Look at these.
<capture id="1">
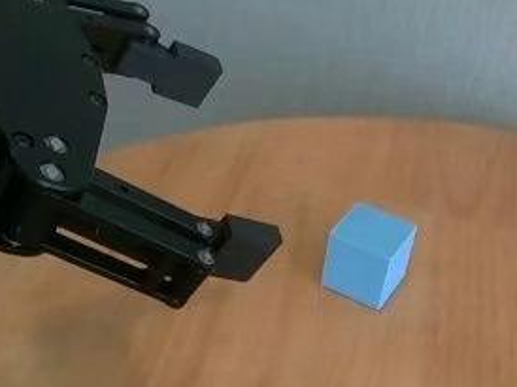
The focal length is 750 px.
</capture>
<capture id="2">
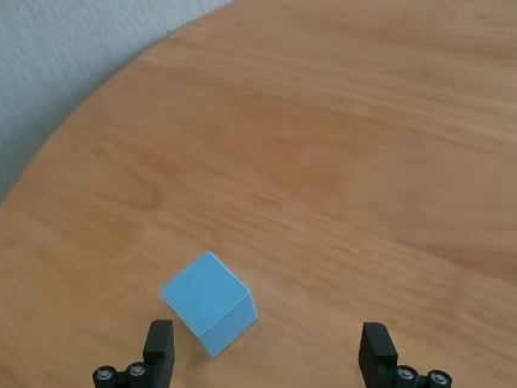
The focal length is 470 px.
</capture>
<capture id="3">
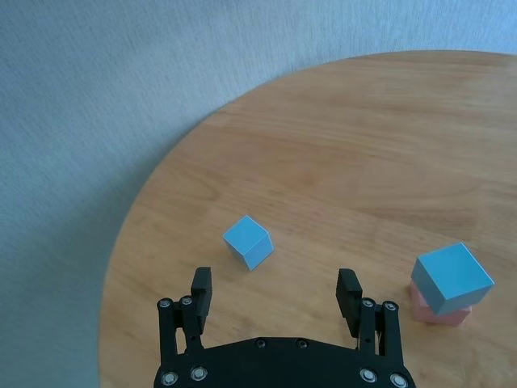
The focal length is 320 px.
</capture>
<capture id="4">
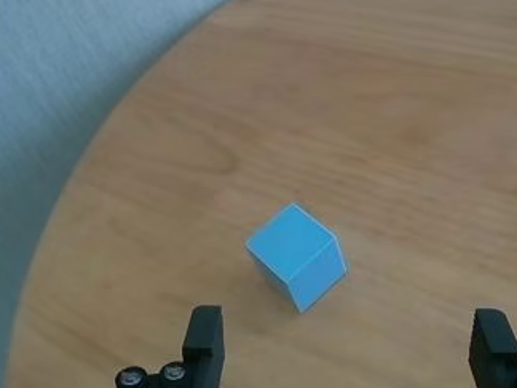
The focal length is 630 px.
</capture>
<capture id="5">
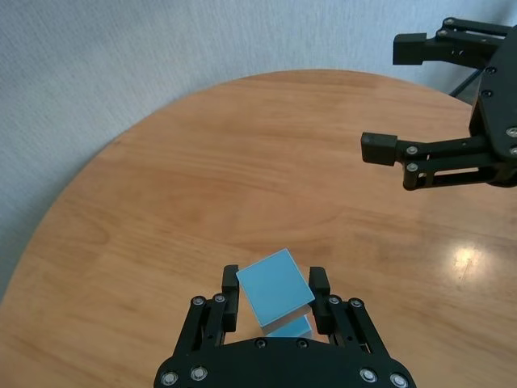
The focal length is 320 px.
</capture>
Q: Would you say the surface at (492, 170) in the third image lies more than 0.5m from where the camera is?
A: nope
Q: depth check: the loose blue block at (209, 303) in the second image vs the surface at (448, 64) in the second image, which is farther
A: the surface at (448, 64) in the second image
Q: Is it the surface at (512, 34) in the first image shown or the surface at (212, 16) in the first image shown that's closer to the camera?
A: the surface at (512, 34) in the first image shown
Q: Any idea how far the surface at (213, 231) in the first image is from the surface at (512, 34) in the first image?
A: 0.375m
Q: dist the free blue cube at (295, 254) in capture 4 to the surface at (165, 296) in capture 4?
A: 0.080m
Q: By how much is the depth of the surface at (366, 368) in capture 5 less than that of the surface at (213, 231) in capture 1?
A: 0.096m
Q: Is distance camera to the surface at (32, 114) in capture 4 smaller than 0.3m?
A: nope
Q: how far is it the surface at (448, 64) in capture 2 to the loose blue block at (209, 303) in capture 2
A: 0.232m
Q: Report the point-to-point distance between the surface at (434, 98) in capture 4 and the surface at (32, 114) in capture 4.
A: 0.282m
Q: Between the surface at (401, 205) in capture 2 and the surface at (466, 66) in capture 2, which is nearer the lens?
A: the surface at (401, 205) in capture 2
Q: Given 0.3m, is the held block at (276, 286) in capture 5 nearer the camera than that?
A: yep
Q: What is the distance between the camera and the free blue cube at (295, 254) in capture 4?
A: 0.274m
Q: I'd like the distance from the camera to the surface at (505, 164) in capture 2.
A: 0.265m
